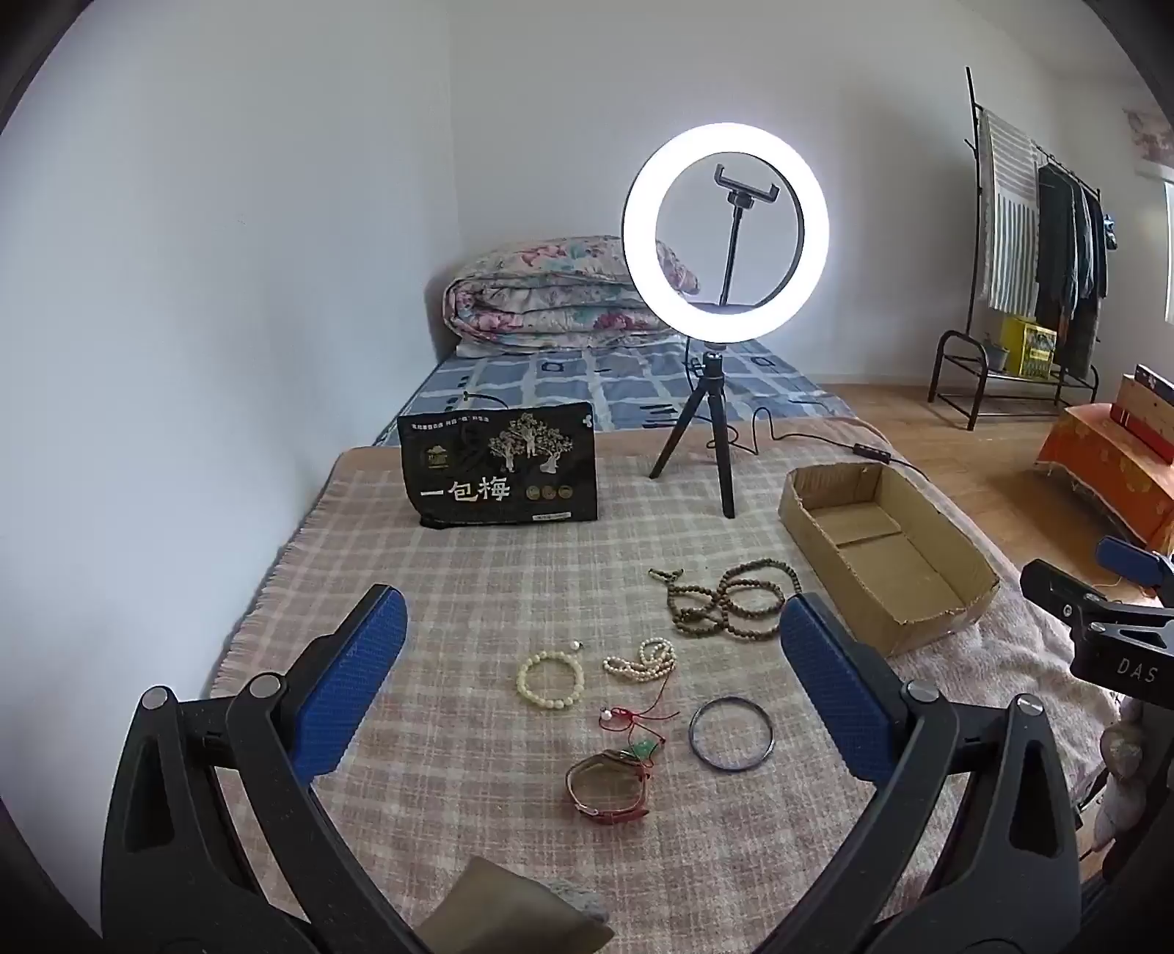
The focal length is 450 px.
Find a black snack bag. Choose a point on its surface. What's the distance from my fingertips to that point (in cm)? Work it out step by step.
Where the fingertips would meet: at (587, 580), depth ≈ 13.1 cm
Black snack bag: at (500, 463), depth ≈ 53.0 cm
Ahead = object depth - fingertip depth = 53.0 - 13.1 = 39.9 cm
Right of the fingertips ≈ -10.4 cm
Down from the fingertips ≈ -3.4 cm
Distance = √(ahead² + right² + down²) = √(39.9² + (-10.4)² + (-3.4)²) = 41.4 cm
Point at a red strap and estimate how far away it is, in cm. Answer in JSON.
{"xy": [610, 789], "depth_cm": 26.5}
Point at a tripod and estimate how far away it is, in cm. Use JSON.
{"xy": [717, 414], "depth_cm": 54.7}
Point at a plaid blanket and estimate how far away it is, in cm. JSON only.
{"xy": [456, 602], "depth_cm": 43.7}
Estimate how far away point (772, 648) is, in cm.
36.5
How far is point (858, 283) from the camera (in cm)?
168.0
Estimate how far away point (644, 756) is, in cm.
28.6
